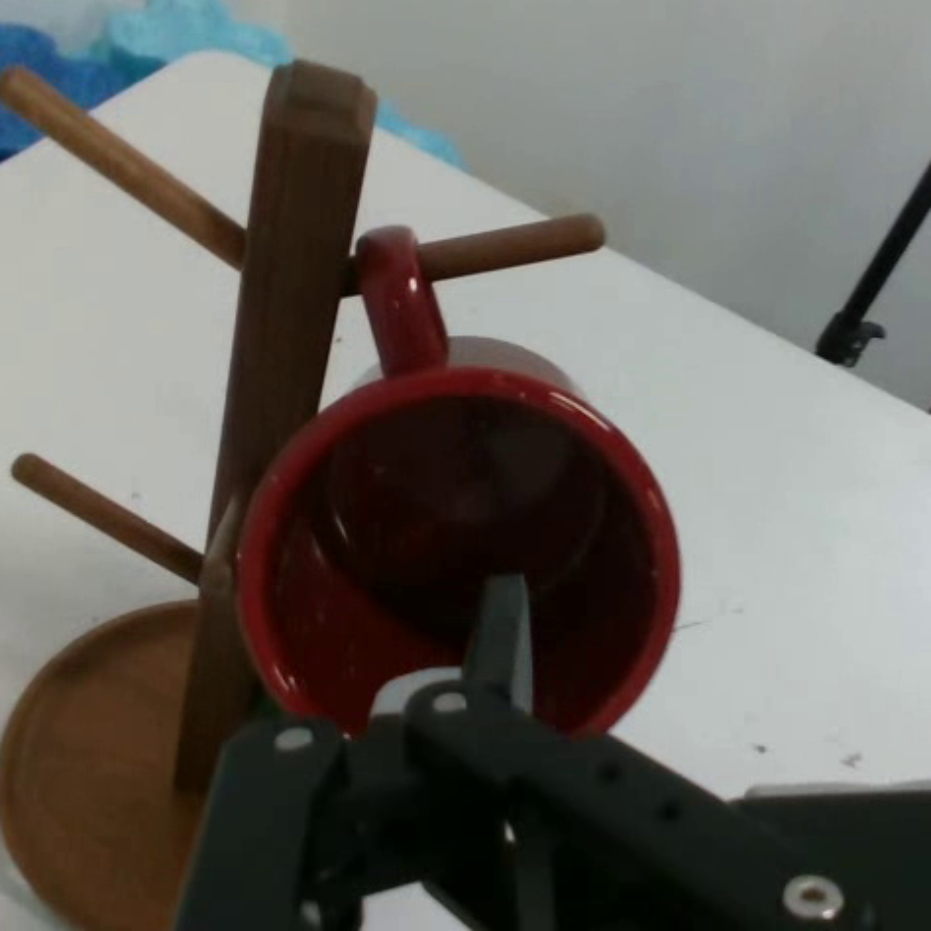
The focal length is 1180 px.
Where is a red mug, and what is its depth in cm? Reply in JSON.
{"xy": [462, 468], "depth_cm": 31.6}
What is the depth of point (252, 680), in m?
0.37
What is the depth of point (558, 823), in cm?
11.4
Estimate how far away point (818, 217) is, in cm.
114.1
